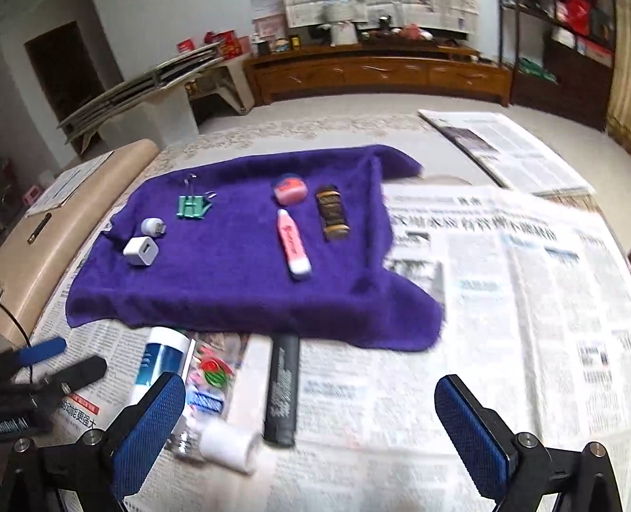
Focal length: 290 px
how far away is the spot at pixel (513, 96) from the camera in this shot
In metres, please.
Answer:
About 1.546 metres.
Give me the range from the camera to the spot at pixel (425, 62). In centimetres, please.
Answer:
About 152.9 centimetres.
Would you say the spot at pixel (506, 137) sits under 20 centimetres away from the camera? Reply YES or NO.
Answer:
NO.
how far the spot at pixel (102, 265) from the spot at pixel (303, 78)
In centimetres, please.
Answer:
About 195.4 centimetres.
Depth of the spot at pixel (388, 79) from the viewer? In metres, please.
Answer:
About 1.684 metres.
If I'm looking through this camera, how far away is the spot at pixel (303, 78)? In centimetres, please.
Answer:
About 178.0 centimetres.
